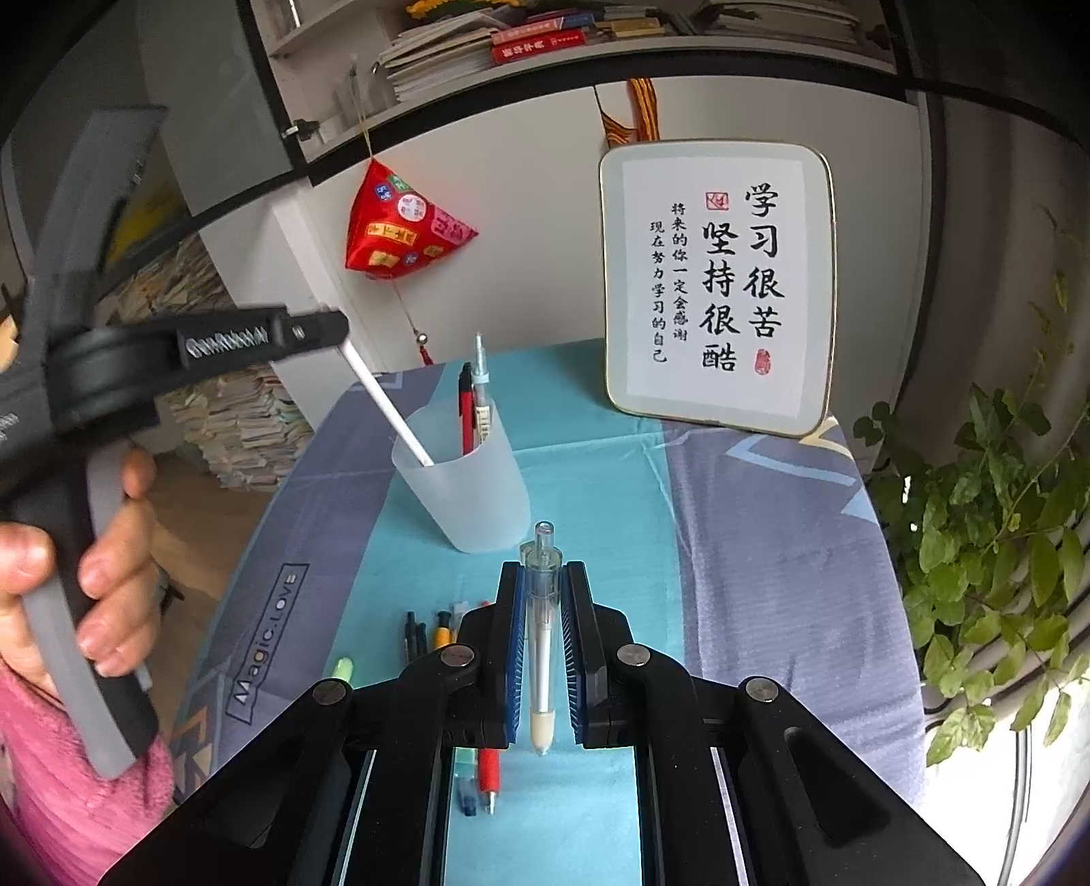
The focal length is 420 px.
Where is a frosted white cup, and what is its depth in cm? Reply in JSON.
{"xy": [475, 496], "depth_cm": 26.1}
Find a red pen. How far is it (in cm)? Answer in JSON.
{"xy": [486, 758], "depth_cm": 18.8}
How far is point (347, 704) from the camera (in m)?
0.062
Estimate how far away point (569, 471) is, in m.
0.340
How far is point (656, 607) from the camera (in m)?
0.242
